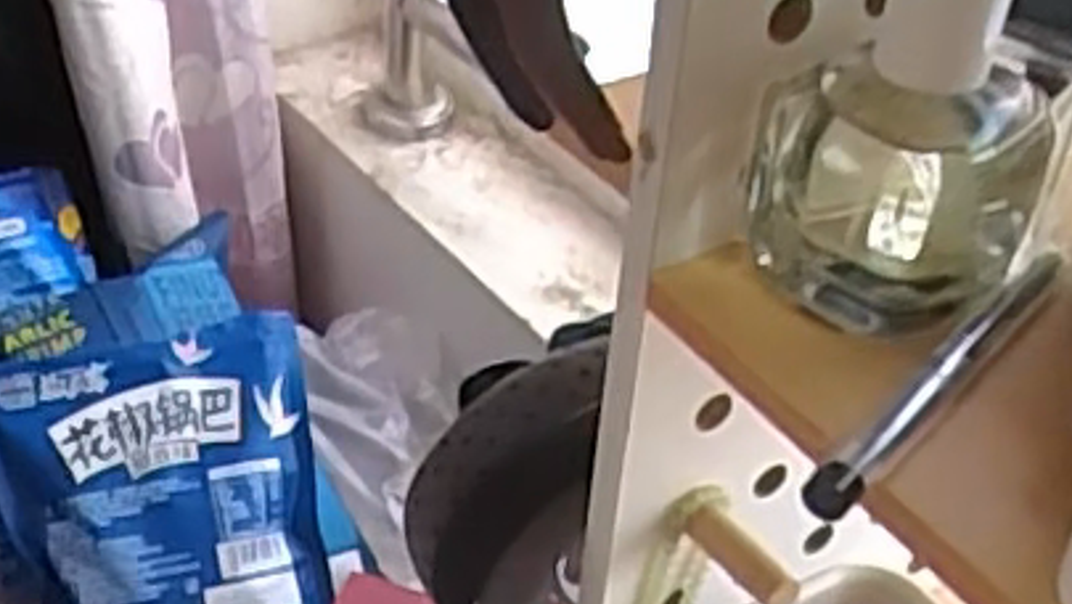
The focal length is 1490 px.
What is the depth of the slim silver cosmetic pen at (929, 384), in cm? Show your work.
Opposite edges: (809, 513), (1062, 259)
Physical span across the view ≈ 9.0 cm
Span in pixels = √((1062 - 809)² + (513 - 259)²) = 359 px
Distance from the camera = focal length · physical span / span in pixels = 1490 · 9.0 / 359 = 37.4 cm
